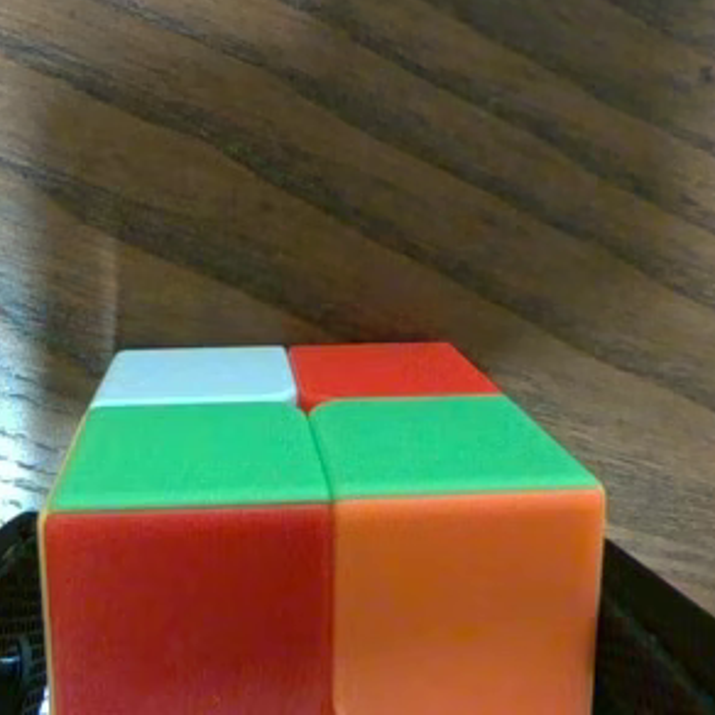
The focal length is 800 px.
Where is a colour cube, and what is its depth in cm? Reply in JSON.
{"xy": [334, 559], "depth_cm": 7.1}
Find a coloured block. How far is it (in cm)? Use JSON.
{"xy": [419, 368], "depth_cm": 10.7}
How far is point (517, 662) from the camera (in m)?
0.07
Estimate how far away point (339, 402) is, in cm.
9.4
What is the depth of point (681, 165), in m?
0.12
